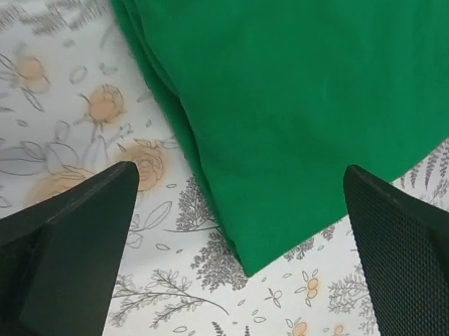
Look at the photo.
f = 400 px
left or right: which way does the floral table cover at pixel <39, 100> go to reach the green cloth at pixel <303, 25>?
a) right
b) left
a)
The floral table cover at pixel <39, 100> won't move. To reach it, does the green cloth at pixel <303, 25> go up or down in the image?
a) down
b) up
a)
